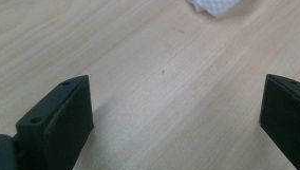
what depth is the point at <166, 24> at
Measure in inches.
About 5.6 inches
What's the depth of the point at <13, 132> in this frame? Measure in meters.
About 0.108 meters
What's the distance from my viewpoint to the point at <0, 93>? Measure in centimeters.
About 11.7 centimeters
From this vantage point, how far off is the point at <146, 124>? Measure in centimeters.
About 11.4 centimeters
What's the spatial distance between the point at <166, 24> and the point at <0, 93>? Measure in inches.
About 3.9 inches
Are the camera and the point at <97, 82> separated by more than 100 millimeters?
Yes
